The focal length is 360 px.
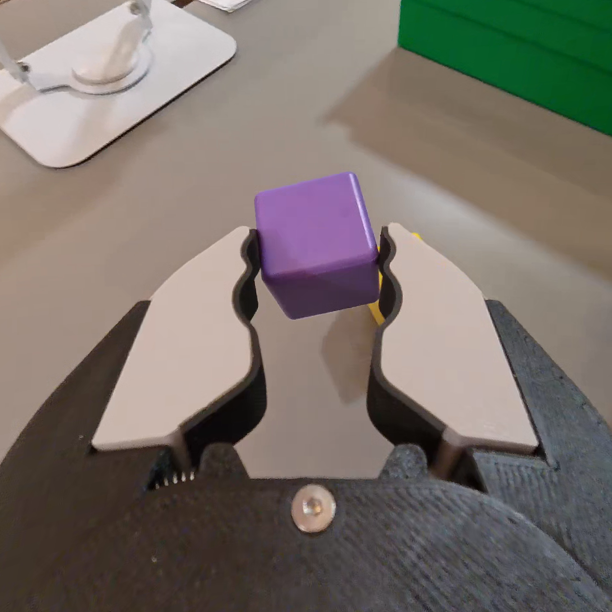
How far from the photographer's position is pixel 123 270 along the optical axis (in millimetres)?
273

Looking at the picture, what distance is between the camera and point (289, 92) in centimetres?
33.0

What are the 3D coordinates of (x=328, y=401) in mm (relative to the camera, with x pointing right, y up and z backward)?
(15, -57, -235)

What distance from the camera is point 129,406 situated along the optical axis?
72mm

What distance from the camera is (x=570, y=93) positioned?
0.923 feet

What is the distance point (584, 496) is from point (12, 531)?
8.3 cm

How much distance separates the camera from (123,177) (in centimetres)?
30.4

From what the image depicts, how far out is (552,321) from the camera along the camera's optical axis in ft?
0.795

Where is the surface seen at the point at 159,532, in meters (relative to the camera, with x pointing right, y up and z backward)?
(-0.019, -0.029, -0.053)

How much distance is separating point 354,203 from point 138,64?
34.9cm

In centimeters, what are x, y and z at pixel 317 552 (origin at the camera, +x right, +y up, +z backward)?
(0.2, -3.0, -5.0)

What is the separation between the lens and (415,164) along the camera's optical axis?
11.53 inches

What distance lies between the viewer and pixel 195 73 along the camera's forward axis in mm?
340

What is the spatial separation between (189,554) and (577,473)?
0.192 ft

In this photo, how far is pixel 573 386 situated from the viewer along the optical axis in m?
0.071
